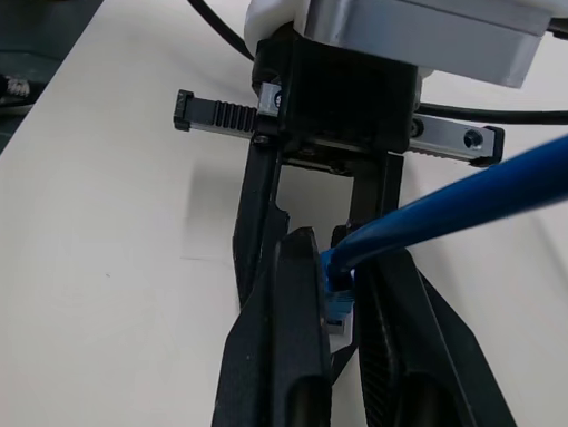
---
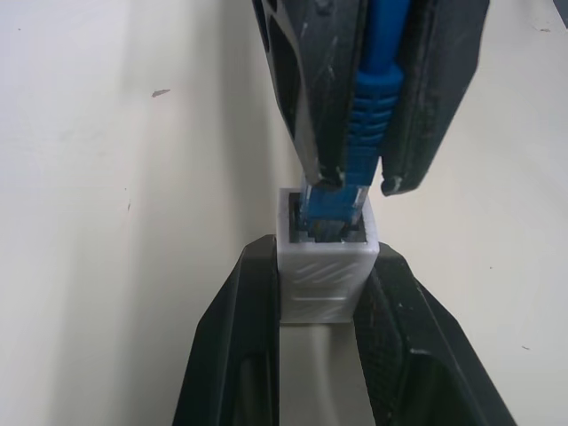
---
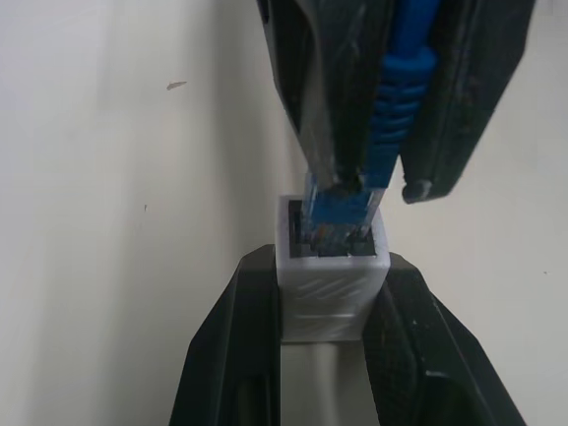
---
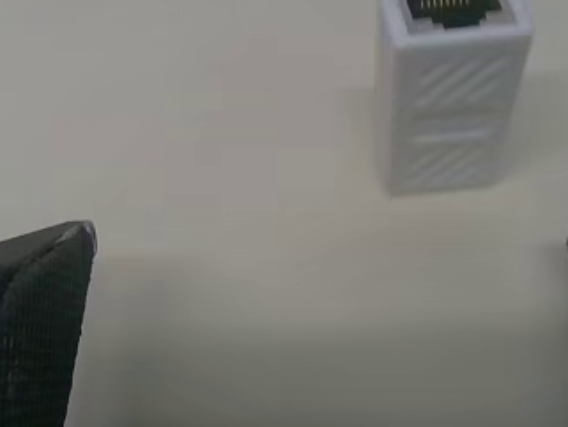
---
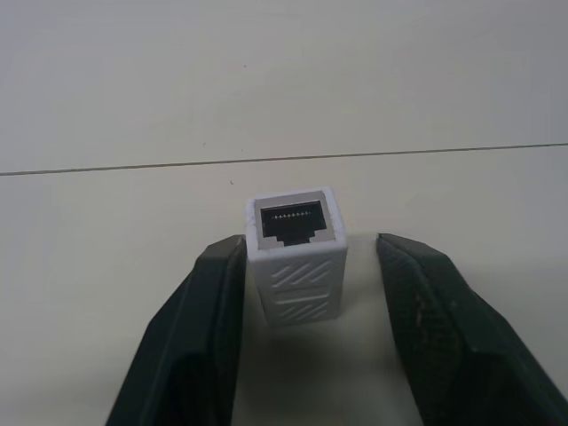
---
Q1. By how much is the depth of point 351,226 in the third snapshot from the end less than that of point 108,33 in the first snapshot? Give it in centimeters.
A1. 17.3 centimeters.

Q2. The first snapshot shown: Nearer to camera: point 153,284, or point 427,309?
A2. Point 427,309.

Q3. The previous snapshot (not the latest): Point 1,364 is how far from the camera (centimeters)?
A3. 6.8 centimeters.

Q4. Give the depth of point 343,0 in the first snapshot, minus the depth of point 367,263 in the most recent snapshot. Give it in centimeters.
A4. -2.5 centimeters.

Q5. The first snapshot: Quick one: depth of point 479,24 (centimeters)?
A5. 7.5 centimeters.

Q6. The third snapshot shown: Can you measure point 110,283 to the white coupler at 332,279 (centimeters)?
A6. 6.2 centimeters.

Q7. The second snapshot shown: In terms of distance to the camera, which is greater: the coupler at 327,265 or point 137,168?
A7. Point 137,168.

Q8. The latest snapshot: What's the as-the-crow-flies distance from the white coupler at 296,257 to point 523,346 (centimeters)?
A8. 4.5 centimeters.

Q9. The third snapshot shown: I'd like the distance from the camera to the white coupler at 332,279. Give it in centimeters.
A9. 7.1 centimeters.

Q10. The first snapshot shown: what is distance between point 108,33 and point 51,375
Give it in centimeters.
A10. 18.1 centimeters.

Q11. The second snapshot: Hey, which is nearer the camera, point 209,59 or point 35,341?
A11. Point 35,341.

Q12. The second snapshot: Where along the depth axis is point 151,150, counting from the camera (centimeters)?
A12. 12.2 centimeters.

